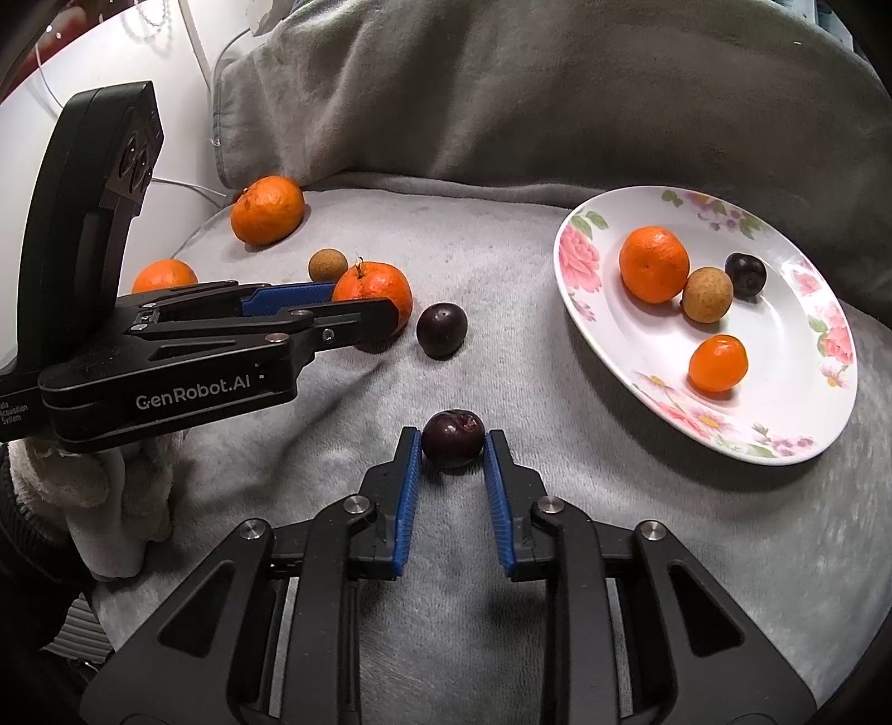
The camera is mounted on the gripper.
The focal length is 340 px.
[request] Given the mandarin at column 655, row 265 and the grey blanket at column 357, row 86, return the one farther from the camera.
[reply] the grey blanket
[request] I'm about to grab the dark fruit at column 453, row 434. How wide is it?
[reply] 2.2cm
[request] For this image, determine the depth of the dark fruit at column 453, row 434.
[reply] 11.4cm
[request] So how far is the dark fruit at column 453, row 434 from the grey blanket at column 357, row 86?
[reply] 26.3cm
